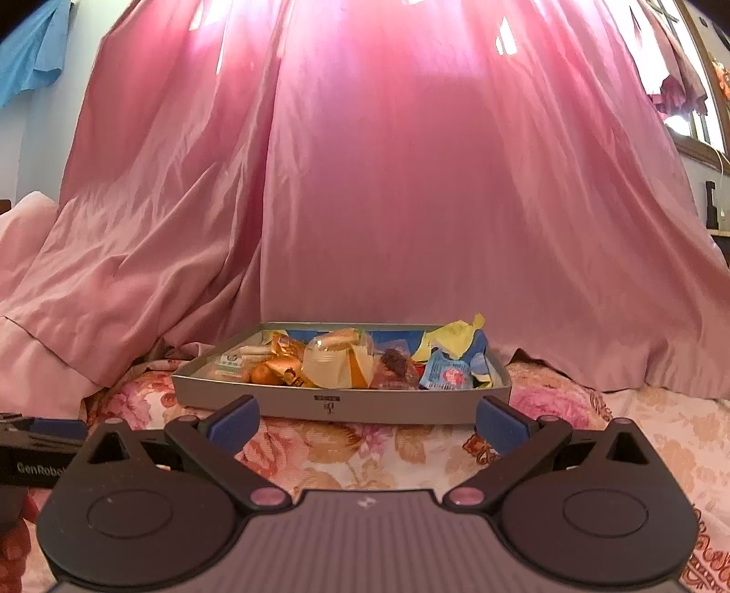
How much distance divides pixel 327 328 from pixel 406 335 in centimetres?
13.0

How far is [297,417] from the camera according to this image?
0.309m

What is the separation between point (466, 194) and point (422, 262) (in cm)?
15.4

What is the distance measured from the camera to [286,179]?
0.500 metres

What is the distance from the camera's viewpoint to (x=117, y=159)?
561 mm

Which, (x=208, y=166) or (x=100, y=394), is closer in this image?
(x=100, y=394)

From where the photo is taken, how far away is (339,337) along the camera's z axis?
29.8cm

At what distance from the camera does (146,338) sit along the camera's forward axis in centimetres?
38.8

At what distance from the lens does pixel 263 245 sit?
1.755 feet

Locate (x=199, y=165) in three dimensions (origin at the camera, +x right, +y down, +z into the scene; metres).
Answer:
(-0.342, -0.304, 0.568)

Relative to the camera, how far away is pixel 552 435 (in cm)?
7.5

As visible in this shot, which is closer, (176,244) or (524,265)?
(176,244)

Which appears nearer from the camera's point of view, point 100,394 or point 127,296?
point 100,394

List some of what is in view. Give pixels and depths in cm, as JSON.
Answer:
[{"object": "blue-and-pink packet", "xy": [445, 375], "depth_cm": 33.2}, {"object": "green-labelled pack", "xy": [231, 363], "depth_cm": 36.3}, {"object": "shallow grey tray", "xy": [292, 399], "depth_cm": 30.2}, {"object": "wrapped bun", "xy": [338, 361], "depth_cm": 28.9}, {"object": "gold wrapper", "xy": [285, 358], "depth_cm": 36.2}, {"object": "pink satin curtain", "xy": [411, 205], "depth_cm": 56.5}]

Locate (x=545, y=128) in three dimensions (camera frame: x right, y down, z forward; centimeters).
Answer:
(30.8, -32.7, 46.4)

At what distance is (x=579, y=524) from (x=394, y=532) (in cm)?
3.3

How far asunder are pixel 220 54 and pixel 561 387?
33.08 inches

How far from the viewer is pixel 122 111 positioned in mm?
516
